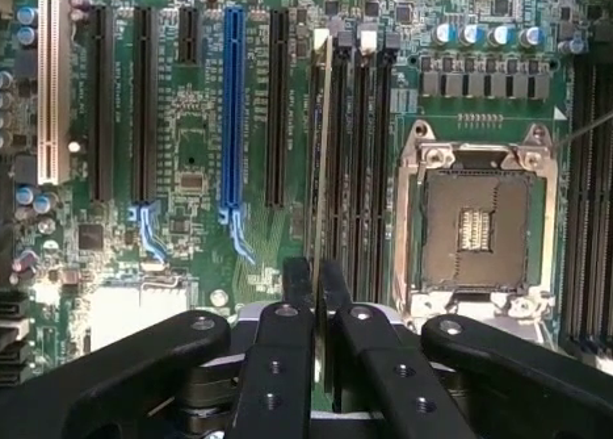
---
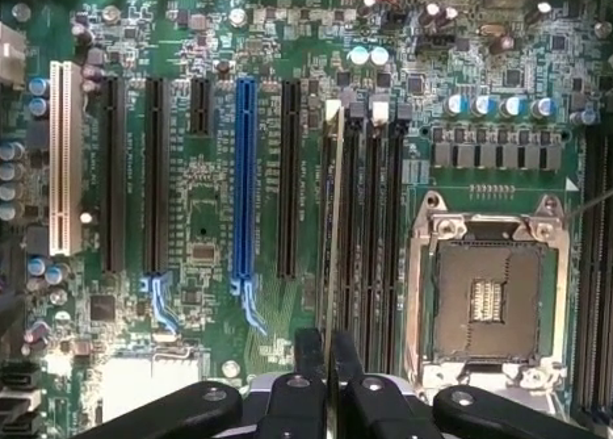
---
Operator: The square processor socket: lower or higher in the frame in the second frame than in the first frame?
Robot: lower
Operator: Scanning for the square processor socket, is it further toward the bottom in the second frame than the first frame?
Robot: yes
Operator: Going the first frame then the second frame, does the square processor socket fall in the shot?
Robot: yes
